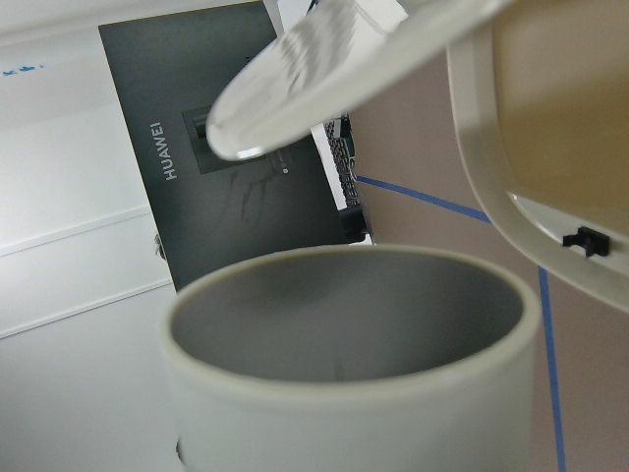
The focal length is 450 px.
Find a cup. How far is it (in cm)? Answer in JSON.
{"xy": [354, 333], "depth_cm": 14.0}
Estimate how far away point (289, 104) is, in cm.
14.7
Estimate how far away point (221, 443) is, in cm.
8.5
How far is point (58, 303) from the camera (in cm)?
250.0
